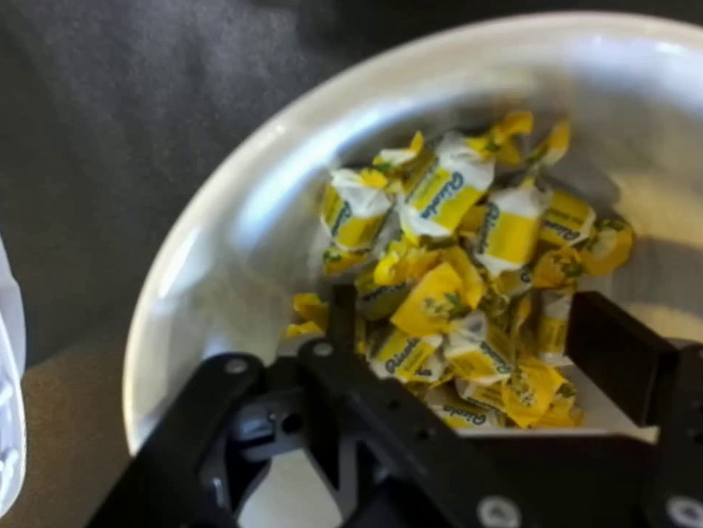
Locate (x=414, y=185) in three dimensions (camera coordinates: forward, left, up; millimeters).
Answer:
(128, -15, 19)

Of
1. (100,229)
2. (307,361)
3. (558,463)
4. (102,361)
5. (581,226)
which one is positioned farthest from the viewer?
(102,361)

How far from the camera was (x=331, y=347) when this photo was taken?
122 mm

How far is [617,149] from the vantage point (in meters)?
0.130

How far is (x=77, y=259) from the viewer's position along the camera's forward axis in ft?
0.601

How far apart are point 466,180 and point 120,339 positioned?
139 millimetres

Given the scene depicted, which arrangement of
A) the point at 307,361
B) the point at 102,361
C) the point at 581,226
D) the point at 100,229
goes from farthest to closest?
the point at 102,361, the point at 100,229, the point at 581,226, the point at 307,361

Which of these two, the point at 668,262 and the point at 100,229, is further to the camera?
the point at 100,229

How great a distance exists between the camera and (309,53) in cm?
15.5

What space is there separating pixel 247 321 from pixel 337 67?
7.7cm

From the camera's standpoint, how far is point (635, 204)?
5.65 inches

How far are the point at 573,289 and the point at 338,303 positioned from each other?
7.2 centimetres

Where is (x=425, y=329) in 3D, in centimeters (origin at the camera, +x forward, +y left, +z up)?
(13.9, -1.9, -1.7)

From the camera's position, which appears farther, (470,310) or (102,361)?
(102,361)

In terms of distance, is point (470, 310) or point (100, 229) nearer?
point (470, 310)

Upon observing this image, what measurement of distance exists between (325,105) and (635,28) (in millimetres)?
55

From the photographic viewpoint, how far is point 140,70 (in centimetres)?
15.7

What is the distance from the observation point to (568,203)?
5.65 inches

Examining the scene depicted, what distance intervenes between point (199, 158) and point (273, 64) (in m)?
0.037

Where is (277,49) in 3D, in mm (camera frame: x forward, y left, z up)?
(154, 21, 61)

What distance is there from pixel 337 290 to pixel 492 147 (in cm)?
5.8

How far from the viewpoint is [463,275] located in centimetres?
13.4

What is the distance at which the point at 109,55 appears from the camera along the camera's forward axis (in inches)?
6.12
